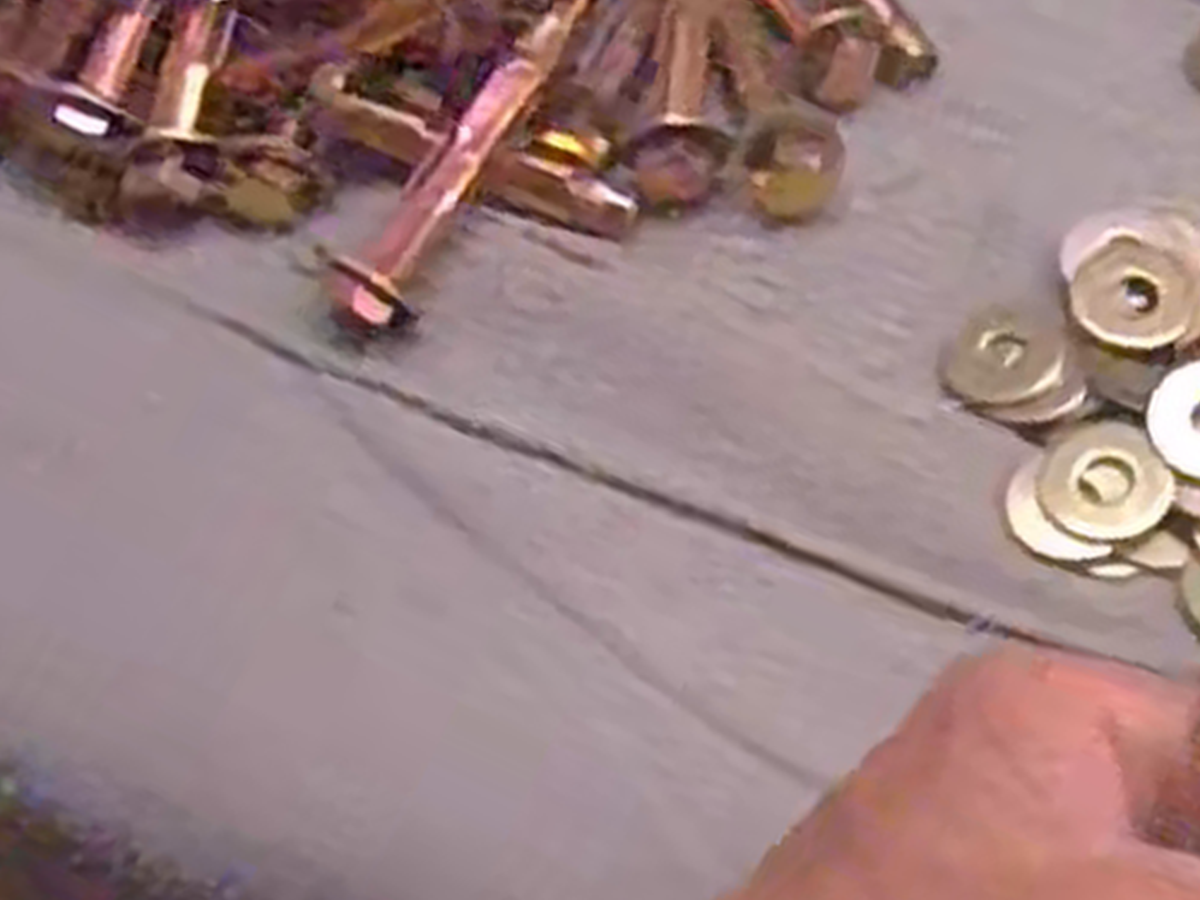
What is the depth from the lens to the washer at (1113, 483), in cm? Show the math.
Opposite edges: (1034, 483), (1175, 483)
Physical size across the view ≈ 2.2 cm
Apparent size = 1175 - 1034 = 141 px
Focal length ≈ 1830 px
Distance from the camera = focal length × physical size / apparent size = 1830 × 2.2 / 141 = 28.6 cm
